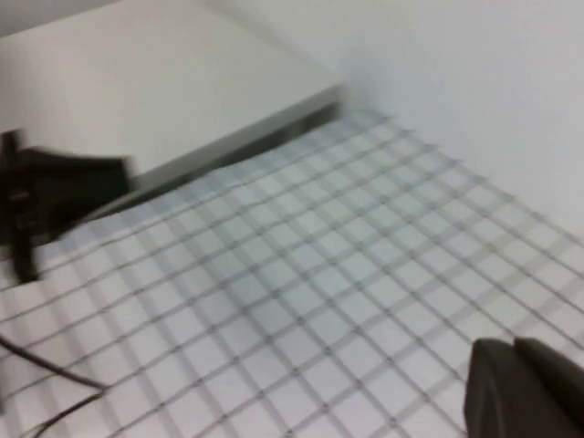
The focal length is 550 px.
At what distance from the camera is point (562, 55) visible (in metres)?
0.556

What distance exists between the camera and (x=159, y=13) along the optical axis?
112.4cm

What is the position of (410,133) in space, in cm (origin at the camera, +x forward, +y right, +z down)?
(80.2, 17.3, -14.1)

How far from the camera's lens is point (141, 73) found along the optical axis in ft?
3.082

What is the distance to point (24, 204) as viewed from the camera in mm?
365

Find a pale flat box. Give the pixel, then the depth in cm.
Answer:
[182, 82], 91.5 cm

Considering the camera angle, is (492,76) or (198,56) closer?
(492,76)

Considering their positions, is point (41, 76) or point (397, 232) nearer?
point (397, 232)

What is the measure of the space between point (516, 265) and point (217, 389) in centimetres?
35.3

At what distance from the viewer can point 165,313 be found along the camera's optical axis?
0.576 m

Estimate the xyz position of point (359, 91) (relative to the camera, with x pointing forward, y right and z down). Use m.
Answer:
(0.852, 0.106, -0.215)

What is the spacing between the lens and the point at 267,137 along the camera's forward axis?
865mm

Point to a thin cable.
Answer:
(52,367)

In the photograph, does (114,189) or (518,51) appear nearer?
(114,189)

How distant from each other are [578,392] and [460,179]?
671mm

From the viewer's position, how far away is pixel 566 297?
58.5 centimetres

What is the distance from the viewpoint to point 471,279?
0.607m

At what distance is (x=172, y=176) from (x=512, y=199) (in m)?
0.451

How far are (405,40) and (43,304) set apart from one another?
544 mm
